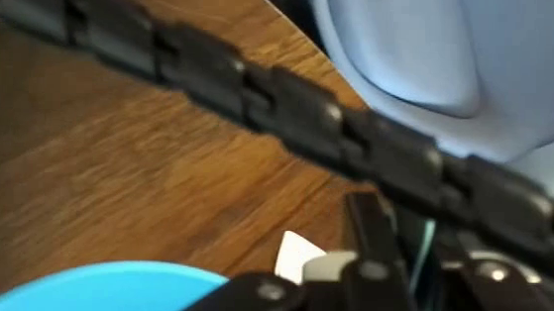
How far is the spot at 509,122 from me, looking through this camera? Estimated at 1.636 m.
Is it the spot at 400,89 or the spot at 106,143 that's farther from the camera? The spot at 400,89.
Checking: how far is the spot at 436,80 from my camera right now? That's 1.490 m.
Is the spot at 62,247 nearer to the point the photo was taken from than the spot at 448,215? nope
